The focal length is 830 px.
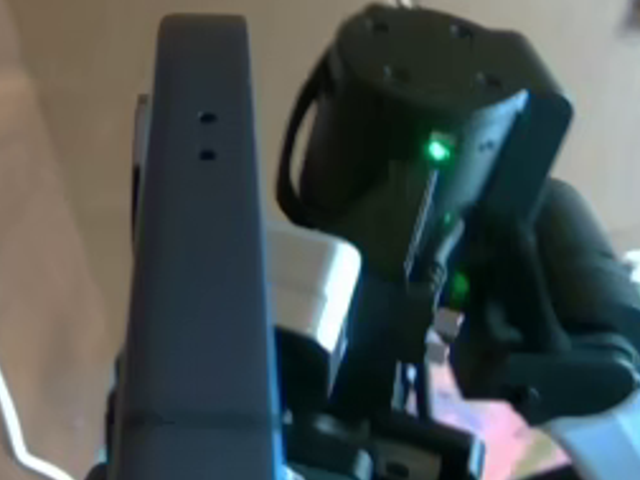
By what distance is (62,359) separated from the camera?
831 mm

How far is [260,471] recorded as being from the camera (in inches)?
2.75

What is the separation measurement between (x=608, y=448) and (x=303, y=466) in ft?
0.649

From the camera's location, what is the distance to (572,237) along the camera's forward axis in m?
0.318

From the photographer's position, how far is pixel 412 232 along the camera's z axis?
0.621ft

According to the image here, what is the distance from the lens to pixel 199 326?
80mm

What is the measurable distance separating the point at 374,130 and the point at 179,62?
137mm

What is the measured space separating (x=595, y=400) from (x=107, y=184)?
79.1 centimetres

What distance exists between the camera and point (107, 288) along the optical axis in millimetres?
1063

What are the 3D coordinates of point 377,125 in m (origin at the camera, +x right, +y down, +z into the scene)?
(0.015, -0.033, 0.243)

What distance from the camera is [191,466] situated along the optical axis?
69 millimetres

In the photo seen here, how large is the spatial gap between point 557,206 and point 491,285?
0.048 m

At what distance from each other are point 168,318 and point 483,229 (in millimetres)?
217

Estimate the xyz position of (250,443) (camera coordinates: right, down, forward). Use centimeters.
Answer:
(-0.6, 1.7, 7.2)

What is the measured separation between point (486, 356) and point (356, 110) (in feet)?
0.346

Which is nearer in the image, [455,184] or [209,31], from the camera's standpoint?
[209,31]

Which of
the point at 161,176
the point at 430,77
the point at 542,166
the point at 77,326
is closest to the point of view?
the point at 161,176

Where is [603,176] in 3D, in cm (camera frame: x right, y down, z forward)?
(34.1, -8.0, 111.3)

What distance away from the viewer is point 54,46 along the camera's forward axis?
92.6 centimetres

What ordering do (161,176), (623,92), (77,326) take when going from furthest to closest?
(623,92), (77,326), (161,176)

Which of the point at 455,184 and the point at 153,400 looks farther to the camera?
the point at 455,184

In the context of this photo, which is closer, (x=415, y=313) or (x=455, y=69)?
(x=415, y=313)

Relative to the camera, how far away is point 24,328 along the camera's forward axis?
0.728 m
